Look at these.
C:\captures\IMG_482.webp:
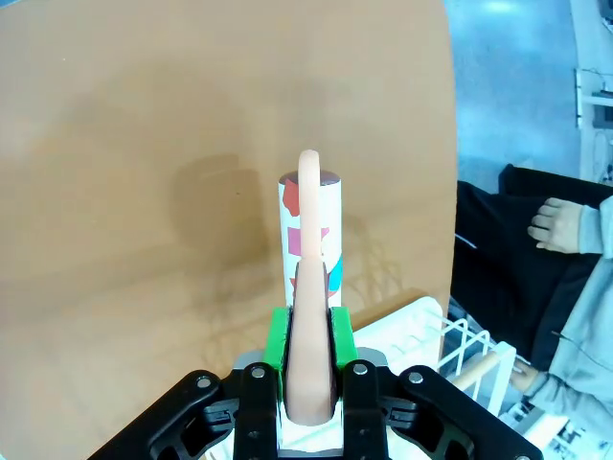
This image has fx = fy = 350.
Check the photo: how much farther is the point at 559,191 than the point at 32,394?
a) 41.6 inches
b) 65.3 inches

a

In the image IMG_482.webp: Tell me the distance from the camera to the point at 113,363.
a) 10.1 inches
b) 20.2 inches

a

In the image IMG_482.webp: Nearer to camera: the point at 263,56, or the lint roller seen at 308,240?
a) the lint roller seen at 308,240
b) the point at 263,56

a

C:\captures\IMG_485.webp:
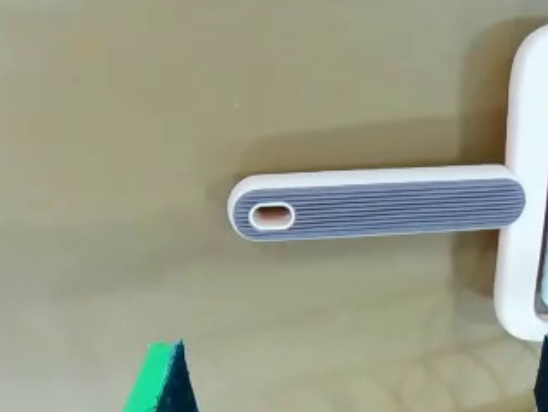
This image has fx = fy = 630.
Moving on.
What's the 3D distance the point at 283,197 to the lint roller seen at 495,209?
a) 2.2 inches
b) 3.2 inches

b

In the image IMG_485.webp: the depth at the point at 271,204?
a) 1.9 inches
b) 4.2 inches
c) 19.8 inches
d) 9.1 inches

d

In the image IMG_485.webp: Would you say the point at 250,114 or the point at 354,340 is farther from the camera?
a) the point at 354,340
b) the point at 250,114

a

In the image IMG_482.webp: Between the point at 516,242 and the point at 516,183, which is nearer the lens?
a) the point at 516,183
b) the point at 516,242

b

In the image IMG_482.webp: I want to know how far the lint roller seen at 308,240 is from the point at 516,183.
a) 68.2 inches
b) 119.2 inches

a

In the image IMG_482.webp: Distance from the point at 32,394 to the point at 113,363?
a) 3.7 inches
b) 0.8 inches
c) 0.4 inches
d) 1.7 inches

a

